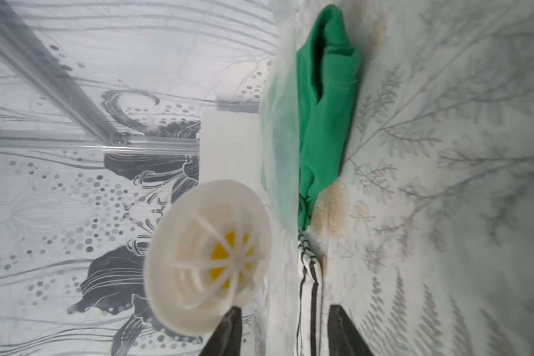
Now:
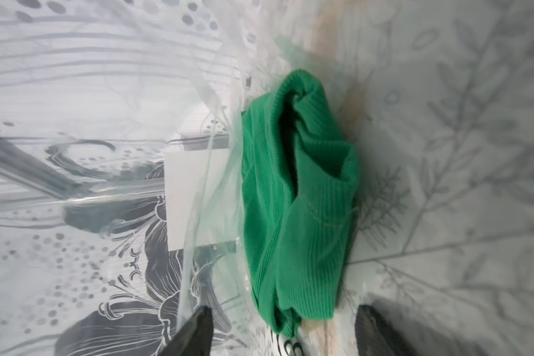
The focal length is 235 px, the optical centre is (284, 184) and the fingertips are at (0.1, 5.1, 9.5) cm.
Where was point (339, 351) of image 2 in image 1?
[345, 221]
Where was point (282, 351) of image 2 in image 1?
[293, 249]
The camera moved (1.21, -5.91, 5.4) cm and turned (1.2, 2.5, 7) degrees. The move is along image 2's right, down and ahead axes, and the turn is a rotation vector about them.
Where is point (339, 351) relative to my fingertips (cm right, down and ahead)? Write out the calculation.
Same point in image 1: (345, 221)
Lens distortion: small
Without the rotation = (345, 221) rotated by (-1.2, -2.5, -7) degrees = (339, 219)
Parallax in y = 219 - 351 = -132 px
Pixels from centre = 219 - 184 = 35 px
Depth = (focal length * move down - pixels from centre * move ahead) / parallax = (235 * (-5.91) - 35 * 5.4) / (-132) = (-1388.85 - 189) / (-132) = -1577.85 / (-132) = 12.0 cm
Right of the camera ≈ 2.8 cm
Down from the camera ≈ 8.0 cm
From the fingertips = (right, down, depth) - fingertips = (2.8, 8.0, 12.0) - (0.1, 5.1, 9.5) = (2.7, 2.9, 2.5) cm
Would the fingertips close on that exact spot? no
